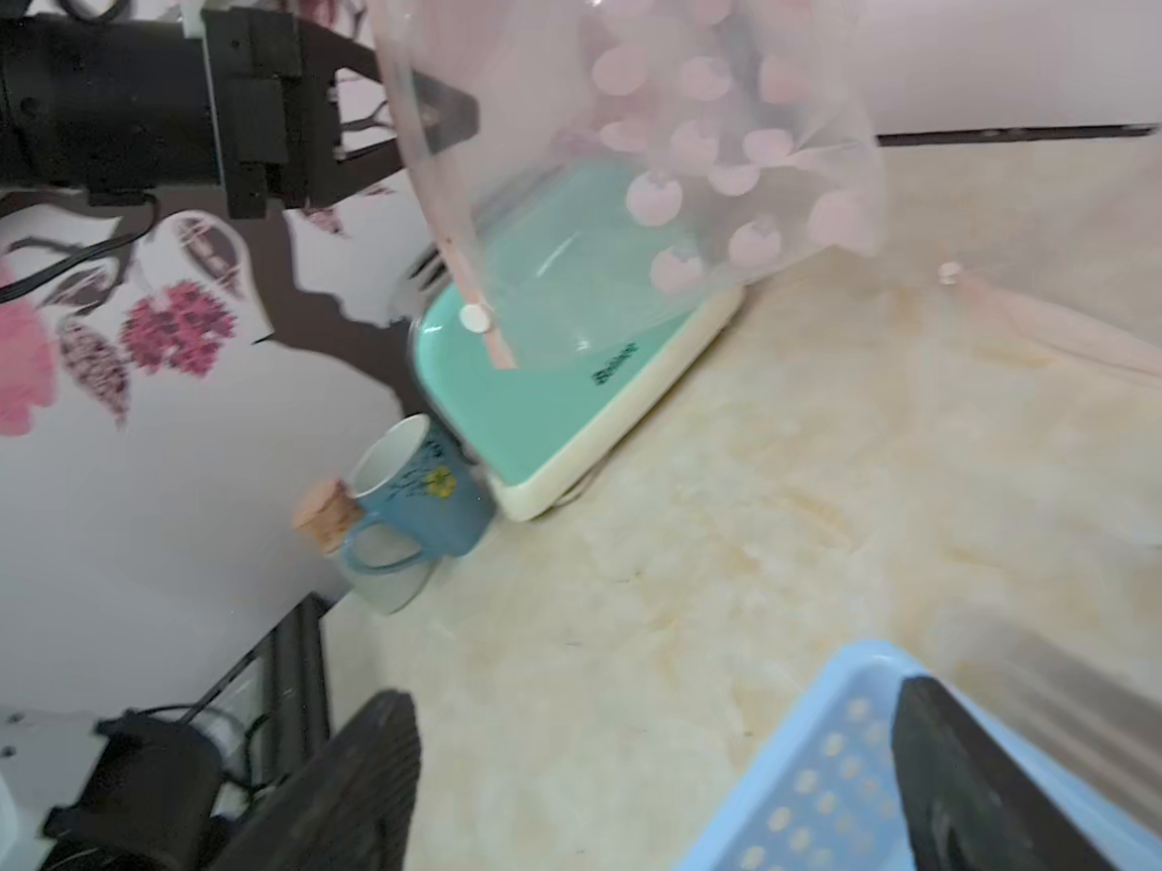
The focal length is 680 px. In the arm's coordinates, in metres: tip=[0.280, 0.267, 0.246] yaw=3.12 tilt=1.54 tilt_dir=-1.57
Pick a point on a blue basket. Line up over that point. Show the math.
Blue basket: pixel (812, 826)
Going straight down, the gripper lands: below the image
Offset right in the image ≈ -0.042 m
Offset up in the image ≈ 0.081 m
Image right, in the arm's axes = (cos(yaw), sin(yaw)) = (cos(3.12), sin(3.12)) = (-1.000, 0.022)
Image up, in the arm's axes = (-sin(yaw), cos(yaw)) = (-0.022, -1.000)
Move = offset right × image right + offset up × image up = -0.042 × (-1.000, 0.022) + 0.081 × (-0.022, -1.000) = (0.040, -0.082) m
New position = tip + move = (0.280, 0.267) + (0.040, -0.082) = (0.320, 0.185) m
Distance to move = √(0.040² + (-0.082)²) = 0.091 m
Lined up to begin with (within 0.02 m)? 0.091 ≥ 0.02, so no
